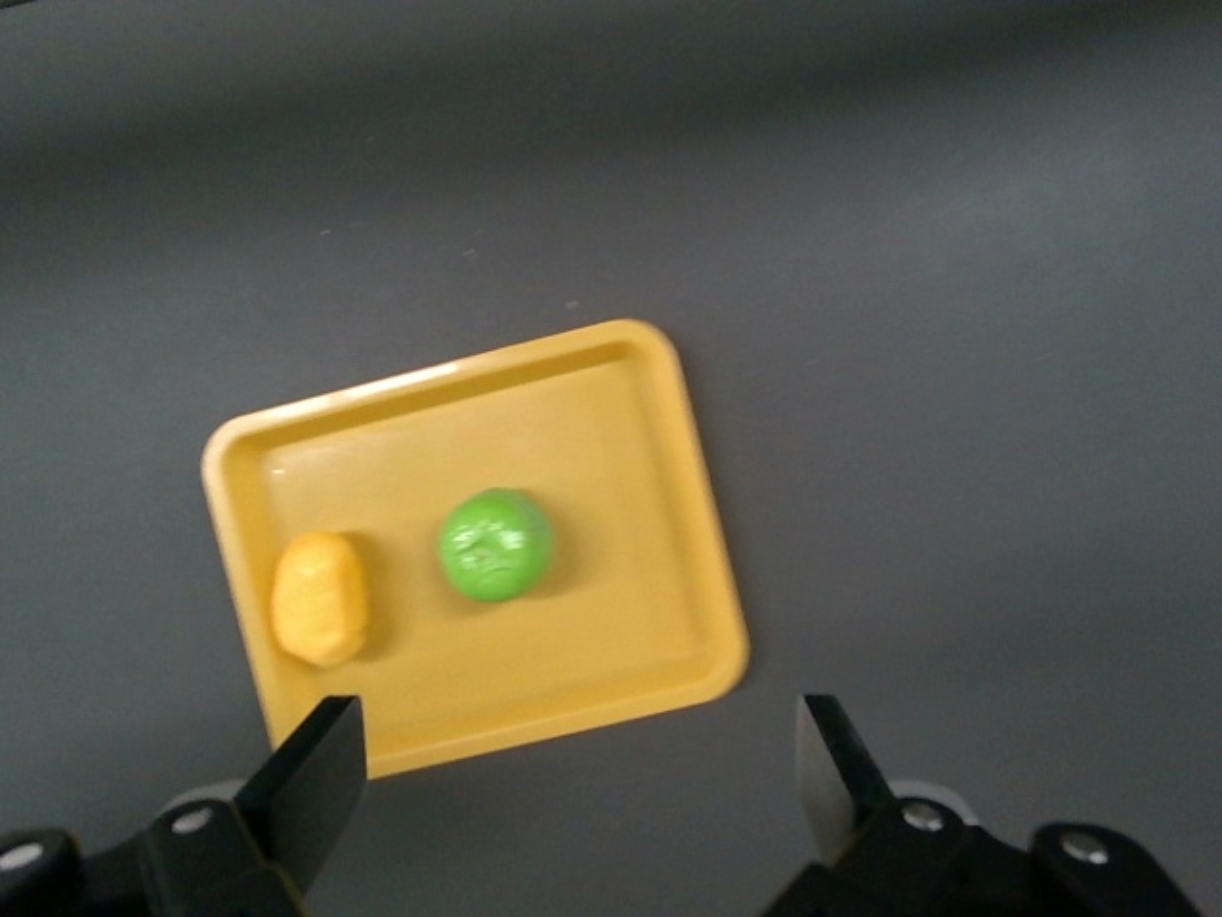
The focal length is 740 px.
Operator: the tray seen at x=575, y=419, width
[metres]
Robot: I'd estimate 0.329 m.
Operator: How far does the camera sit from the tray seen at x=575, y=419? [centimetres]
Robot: 52.2 cm.
